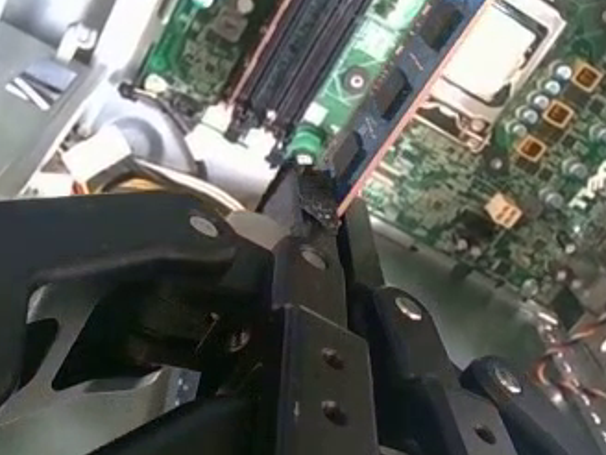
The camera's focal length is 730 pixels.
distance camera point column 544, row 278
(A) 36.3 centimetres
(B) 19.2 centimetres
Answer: A
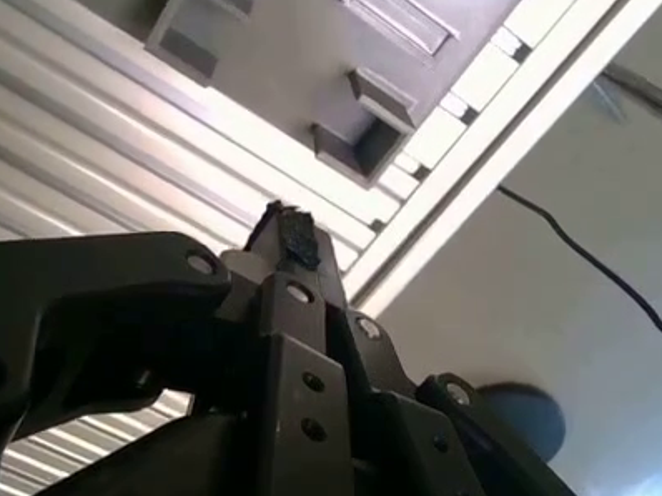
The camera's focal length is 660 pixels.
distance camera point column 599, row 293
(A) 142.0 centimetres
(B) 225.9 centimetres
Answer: A
